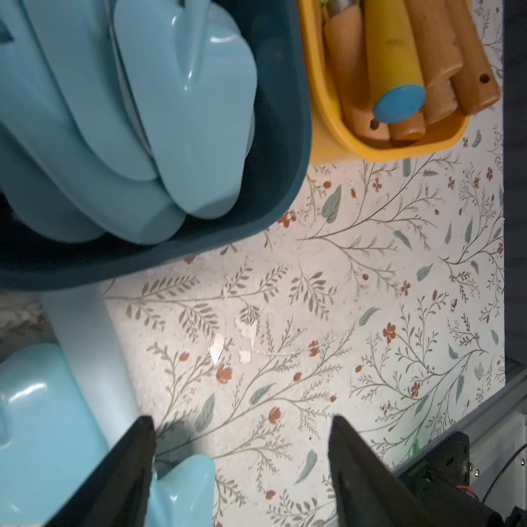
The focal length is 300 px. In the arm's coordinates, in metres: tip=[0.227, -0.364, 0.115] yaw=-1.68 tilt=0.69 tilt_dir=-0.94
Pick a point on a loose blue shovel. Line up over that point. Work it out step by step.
Loose blue shovel: pixel (87, 347)
Going straight down, the gripper lands at: (155, 348)
Offset right in the picture ≈ -0.037 m
Offset up in the picture ≈ 0.009 m
Picture right, in the arm's axes = (cos(yaw), sin(yaw)) = (cos(-1.68), sin(-1.68)) = (-0.109, -0.994)
Picture up, in the arm's axes = (-sin(yaw), cos(yaw)) = (0.994, -0.109)
Move = offset right × picture right + offset up × picture up = -0.037 × (-0.109, -0.994) + 0.009 × (0.994, -0.109) = (0.013, 0.036) m
Goal = tip + move = (0.227, -0.364) + (0.013, 0.036) = (0.240, -0.328) m
Distance to move = √(0.013² + 0.036²) = 0.038 m
Lined up before the move (within 0.02 m)? 0.038 ≥ 0.02, so no
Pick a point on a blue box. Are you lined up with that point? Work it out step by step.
Blue box: pixel (55, 268)
Going straight down, the gripper lands at: (155, 348)
Offset right in the picture ≈ -0.050 m
Offset up in the picture ≈ 0.048 m
Picture right, in the arm's axes = (cos(yaw), sin(yaw)) = (cos(-1.68), sin(-1.68)) = (-0.109, -0.994)
Picture up, in the arm's axes = (-sin(yaw), cos(yaw)) = (0.994, -0.109)
Move = offset right × picture right + offset up × picture up = -0.050 × (-0.109, -0.994) + 0.048 × (0.994, -0.109) = (0.053, 0.044) m
Goal = tip + move = (0.227, -0.364) + (0.053, 0.044) = (0.280, -0.320) m
Distance to move = √(0.053² + 0.044²) = 0.069 m
Lined up (within 0.02 m)? 0.069 ≥ 0.02, so no
